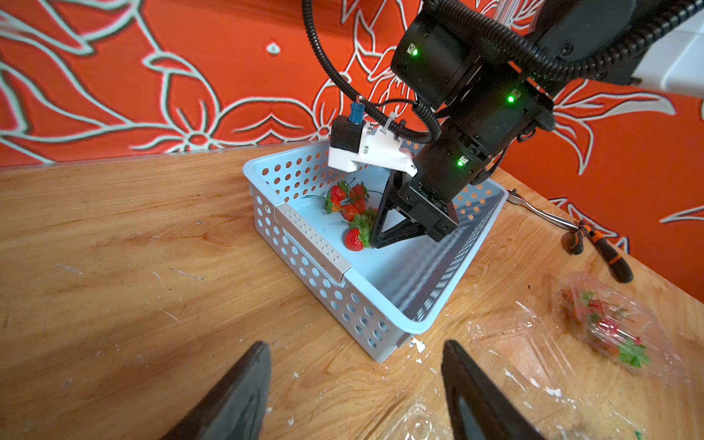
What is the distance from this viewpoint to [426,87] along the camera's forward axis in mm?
206

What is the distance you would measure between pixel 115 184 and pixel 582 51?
0.449 metres

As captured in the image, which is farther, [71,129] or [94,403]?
[71,129]

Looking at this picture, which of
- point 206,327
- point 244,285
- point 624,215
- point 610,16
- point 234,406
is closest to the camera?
point 234,406

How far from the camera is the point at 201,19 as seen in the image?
309mm

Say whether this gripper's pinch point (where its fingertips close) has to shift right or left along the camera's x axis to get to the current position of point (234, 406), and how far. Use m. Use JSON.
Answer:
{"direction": "left", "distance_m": 0.033}

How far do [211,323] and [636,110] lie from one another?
0.797 m

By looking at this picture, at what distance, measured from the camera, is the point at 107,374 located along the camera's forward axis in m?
0.169

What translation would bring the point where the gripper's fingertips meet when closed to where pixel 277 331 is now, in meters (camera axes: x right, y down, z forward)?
(-0.069, 0.048, 0.123)

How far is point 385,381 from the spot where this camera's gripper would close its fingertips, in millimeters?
148

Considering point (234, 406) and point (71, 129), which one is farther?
point (71, 129)

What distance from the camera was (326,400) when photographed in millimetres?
192

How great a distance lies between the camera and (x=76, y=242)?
0.740 ft

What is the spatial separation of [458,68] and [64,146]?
444 mm

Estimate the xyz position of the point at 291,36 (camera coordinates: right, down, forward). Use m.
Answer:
(-0.099, -0.256, 0.383)

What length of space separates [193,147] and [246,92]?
11.5 centimetres

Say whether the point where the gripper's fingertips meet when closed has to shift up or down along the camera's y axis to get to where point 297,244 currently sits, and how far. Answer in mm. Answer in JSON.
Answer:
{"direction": "up", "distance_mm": 24}

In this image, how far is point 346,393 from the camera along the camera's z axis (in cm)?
19.9

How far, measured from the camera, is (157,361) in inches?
7.14

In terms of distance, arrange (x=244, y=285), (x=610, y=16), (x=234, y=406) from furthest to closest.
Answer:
(x=244, y=285) → (x=610, y=16) → (x=234, y=406)

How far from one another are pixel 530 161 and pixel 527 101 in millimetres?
566

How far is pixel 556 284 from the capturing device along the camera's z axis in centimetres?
36.7

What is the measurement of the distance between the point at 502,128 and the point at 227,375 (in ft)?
0.771

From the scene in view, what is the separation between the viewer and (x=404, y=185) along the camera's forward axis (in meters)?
0.231

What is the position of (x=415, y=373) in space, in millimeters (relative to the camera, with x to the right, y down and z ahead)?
(55, 136, 224)

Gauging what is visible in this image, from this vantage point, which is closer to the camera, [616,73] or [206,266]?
[616,73]

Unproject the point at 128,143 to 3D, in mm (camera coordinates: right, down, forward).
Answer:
(-307, -87, 333)
